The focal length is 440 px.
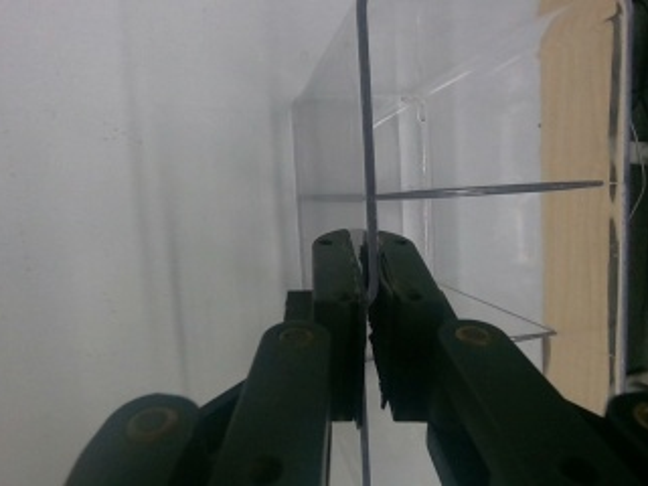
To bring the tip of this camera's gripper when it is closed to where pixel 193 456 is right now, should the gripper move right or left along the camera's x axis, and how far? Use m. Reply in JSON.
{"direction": "left", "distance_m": 0.024}

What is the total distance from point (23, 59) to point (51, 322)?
0.292 feet

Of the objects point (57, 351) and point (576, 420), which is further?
point (57, 351)

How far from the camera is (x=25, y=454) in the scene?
0.15m

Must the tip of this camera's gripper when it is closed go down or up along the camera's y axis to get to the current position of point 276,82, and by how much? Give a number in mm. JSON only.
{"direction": "up", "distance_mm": 73}

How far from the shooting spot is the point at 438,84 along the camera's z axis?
0.705ft

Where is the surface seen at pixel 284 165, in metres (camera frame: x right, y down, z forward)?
(-0.017, -0.033, 0.185)

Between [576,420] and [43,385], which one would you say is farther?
[43,385]

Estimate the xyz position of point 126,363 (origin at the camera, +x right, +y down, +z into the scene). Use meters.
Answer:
(-0.074, 0.045, 0.163)

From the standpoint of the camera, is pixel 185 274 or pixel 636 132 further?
pixel 636 132

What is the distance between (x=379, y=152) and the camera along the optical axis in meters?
0.20

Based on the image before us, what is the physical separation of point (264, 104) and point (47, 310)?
111mm

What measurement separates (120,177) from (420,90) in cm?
14.0

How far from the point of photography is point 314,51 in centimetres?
18.8

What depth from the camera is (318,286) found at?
3.37 inches

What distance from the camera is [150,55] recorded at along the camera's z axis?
16.0 cm

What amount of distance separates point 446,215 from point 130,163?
149mm

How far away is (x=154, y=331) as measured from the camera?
0.547ft

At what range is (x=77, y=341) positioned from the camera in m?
0.16

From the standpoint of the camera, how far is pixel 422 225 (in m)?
0.22

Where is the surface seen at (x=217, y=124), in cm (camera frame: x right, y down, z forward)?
(-4.2, -4.6, 17.2)

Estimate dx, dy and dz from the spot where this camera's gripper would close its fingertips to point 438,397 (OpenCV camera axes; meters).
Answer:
(0.011, 0.019, -0.041)

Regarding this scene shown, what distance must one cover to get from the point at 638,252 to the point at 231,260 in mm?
1614

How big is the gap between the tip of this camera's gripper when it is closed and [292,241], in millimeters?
79

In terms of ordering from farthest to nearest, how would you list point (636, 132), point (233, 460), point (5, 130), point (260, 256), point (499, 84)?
point (636, 132), point (499, 84), point (260, 256), point (5, 130), point (233, 460)

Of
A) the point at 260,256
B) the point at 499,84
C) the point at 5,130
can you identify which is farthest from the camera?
the point at 499,84

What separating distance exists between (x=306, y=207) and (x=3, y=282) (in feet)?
0.36
